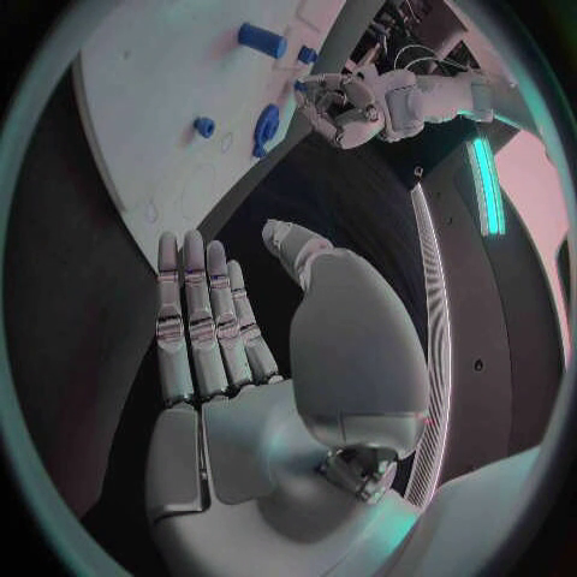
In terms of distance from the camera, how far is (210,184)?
19.5 centimetres

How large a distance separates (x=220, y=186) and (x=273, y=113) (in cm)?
13.0

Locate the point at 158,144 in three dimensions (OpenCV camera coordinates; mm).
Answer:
(-97, -88, 82)

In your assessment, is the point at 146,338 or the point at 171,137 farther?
the point at 146,338

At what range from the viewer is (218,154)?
0.550 feet

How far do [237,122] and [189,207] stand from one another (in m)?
0.108

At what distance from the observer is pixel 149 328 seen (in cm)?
21.5

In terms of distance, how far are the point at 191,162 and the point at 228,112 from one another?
6.3 centimetres

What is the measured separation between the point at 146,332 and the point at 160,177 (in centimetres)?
21.3

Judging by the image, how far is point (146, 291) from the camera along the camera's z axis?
0.568ft

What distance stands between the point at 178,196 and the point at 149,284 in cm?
10.8

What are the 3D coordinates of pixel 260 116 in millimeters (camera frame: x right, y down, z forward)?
(-38, -214, 194)

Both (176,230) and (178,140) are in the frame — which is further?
(176,230)

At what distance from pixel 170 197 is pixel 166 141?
53 millimetres

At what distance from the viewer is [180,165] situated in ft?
0.394

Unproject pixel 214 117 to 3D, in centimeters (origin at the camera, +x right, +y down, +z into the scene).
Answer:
(-7.1, -13.9, 12.0)

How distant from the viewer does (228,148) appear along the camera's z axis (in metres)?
0.181

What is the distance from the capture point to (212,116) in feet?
0.379

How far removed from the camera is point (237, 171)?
248mm

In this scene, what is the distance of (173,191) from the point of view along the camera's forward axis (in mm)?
131

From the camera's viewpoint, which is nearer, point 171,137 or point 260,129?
point 171,137
